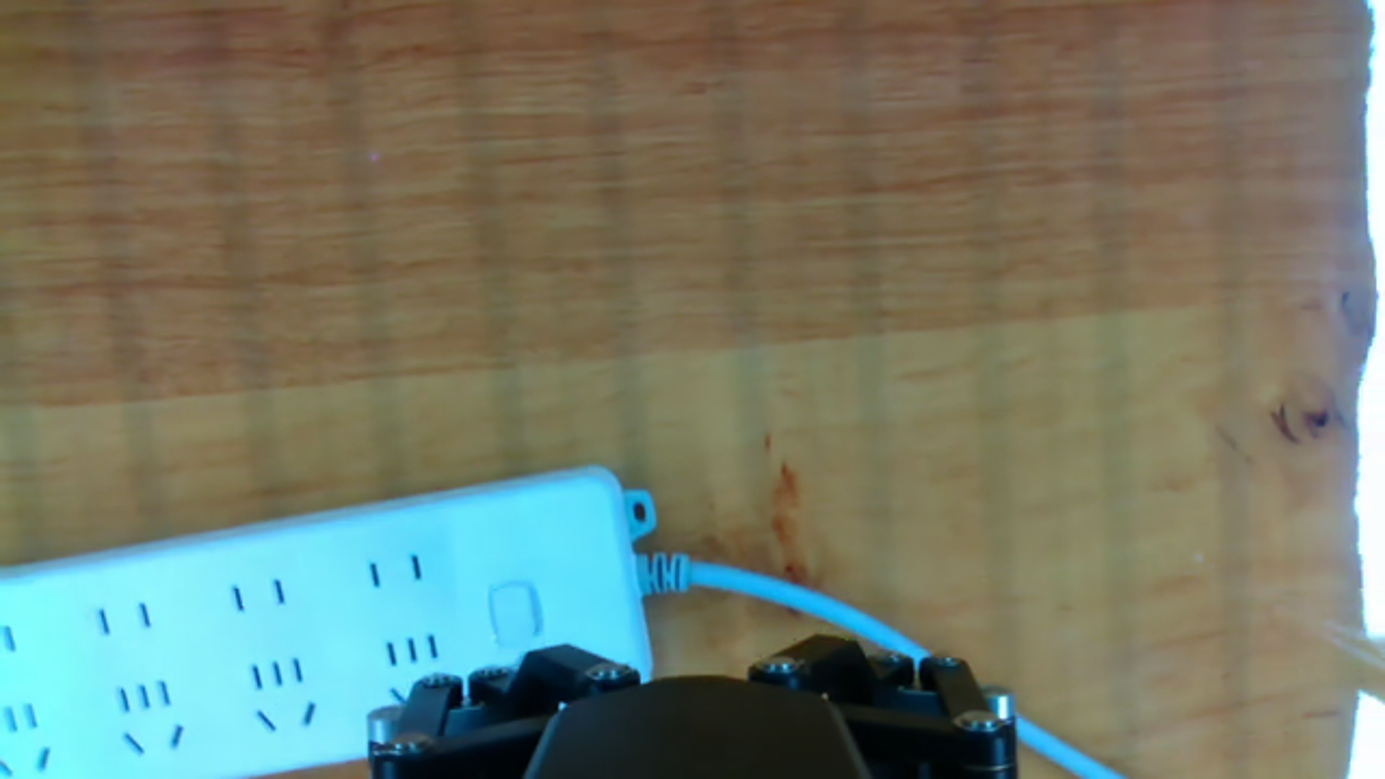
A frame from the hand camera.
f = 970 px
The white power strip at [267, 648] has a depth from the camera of 30.1 cm.
